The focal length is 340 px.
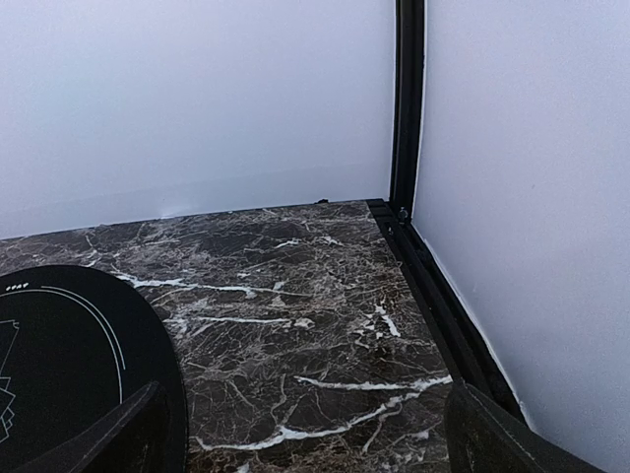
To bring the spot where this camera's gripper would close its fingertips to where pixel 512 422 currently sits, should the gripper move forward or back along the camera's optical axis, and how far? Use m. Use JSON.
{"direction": "back", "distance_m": 0.031}

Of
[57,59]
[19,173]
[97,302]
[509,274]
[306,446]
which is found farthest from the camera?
[19,173]

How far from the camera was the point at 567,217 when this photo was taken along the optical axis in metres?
0.186

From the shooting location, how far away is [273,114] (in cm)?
43.0

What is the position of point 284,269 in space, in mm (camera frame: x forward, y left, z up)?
(349, 22, -34)

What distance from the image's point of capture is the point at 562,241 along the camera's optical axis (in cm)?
19.3

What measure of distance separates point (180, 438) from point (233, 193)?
36.0 cm

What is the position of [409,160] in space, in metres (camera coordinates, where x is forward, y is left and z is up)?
(0.457, -0.146, 0.109)

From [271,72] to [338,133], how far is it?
4.95 inches

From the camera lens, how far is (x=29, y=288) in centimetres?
32.4

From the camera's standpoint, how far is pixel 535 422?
20.8cm

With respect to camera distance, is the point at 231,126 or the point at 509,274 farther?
the point at 231,126

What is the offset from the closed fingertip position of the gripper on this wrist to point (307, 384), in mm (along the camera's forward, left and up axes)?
(137, -1, -56)

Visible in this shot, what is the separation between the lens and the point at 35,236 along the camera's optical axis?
43.7 centimetres

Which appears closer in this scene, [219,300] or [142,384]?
[142,384]

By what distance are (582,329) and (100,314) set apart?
16.27 inches

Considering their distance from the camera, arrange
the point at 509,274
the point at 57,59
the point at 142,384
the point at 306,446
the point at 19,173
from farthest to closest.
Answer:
the point at 19,173 > the point at 57,59 > the point at 509,274 > the point at 142,384 > the point at 306,446

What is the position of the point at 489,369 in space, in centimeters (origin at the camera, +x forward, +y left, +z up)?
(25.3, -16.2, -11.7)

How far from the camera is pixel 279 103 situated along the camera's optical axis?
0.423 m

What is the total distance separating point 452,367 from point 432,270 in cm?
16.7

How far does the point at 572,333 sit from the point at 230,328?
0.273 metres

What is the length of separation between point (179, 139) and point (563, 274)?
0.461 m

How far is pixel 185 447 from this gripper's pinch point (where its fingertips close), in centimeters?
14.9

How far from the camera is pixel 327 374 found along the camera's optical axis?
0.238 meters

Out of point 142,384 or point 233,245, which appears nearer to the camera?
point 142,384

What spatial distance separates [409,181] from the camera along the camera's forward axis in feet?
1.560

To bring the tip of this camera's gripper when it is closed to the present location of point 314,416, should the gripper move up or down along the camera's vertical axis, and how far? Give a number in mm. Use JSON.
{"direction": "down", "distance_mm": 70}
